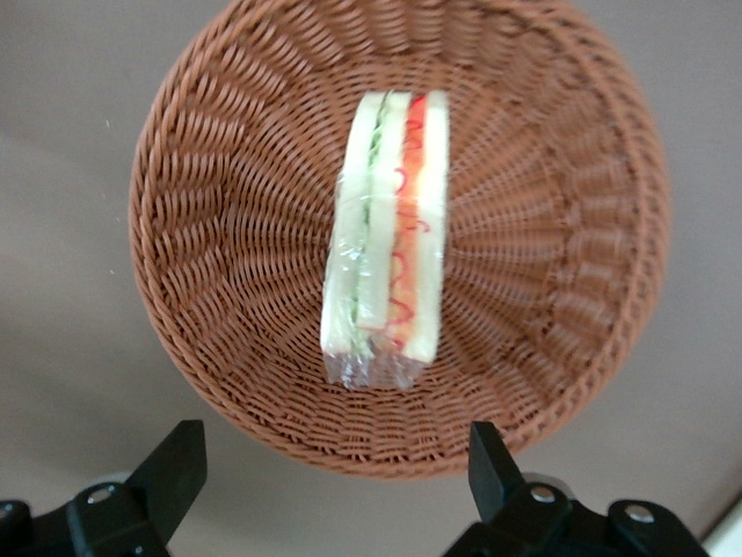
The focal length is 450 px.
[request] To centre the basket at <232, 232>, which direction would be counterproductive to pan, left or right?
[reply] right
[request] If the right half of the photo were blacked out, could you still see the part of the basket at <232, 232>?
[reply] yes
